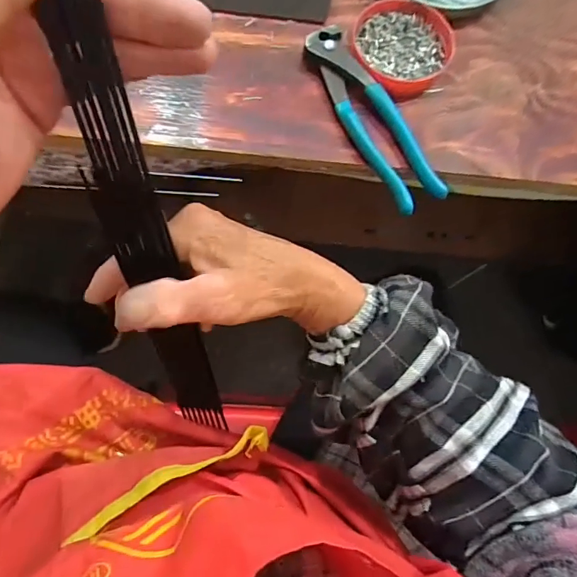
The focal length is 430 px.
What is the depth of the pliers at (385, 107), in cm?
33.9
